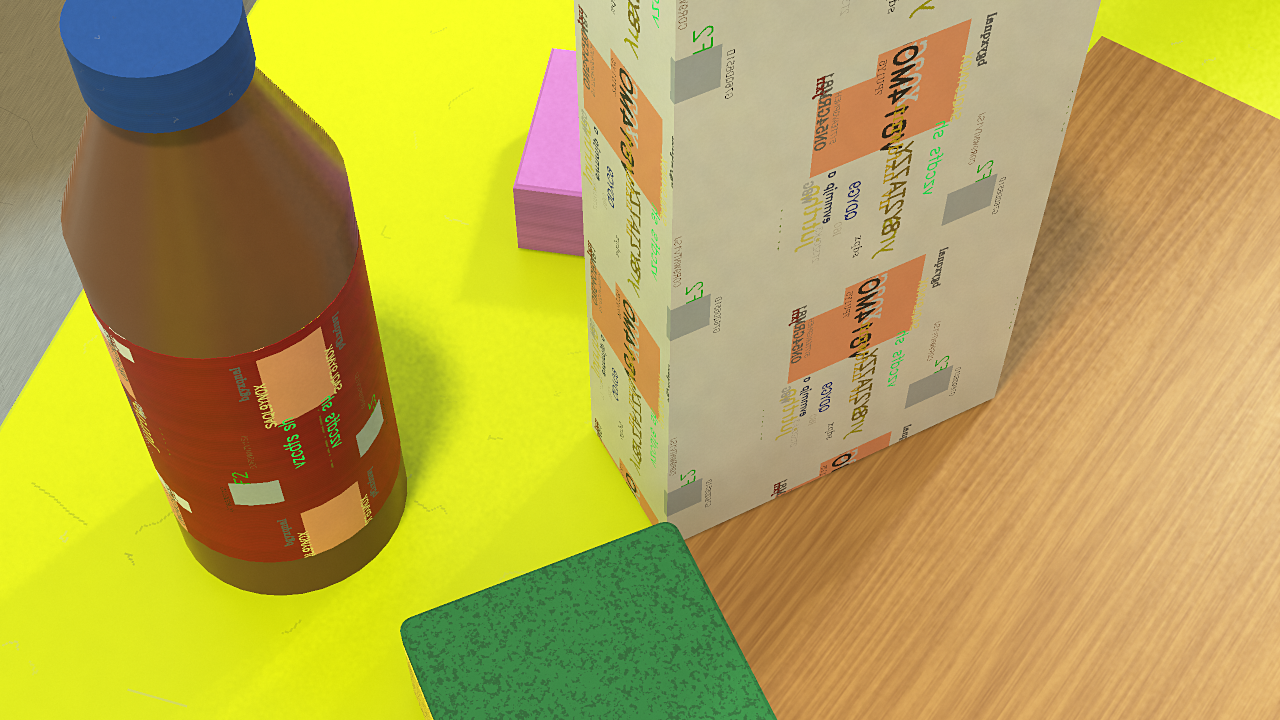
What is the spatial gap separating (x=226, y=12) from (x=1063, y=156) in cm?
25.7

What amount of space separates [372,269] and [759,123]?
17.6 centimetres

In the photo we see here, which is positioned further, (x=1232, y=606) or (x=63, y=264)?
(x=63, y=264)

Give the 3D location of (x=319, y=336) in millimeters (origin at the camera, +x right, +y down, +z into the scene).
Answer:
(-61, -4, 349)

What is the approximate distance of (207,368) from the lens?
34.1cm

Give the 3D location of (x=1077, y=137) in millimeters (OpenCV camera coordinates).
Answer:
(117, -59, 492)

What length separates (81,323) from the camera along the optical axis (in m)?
0.457

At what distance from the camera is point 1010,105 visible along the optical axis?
13.76 inches

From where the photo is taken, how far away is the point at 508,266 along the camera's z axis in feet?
1.533

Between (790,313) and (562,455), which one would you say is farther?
(562,455)

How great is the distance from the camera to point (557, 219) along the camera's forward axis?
45.8 cm

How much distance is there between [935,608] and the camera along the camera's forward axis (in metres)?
0.409

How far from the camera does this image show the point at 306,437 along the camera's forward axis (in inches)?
14.46

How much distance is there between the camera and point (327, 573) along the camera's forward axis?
409mm

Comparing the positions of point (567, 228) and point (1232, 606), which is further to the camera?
point (567, 228)

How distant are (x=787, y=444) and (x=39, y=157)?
1291 mm

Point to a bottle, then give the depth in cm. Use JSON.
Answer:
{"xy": [231, 294], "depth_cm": 32.7}

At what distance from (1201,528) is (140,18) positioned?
0.259 m
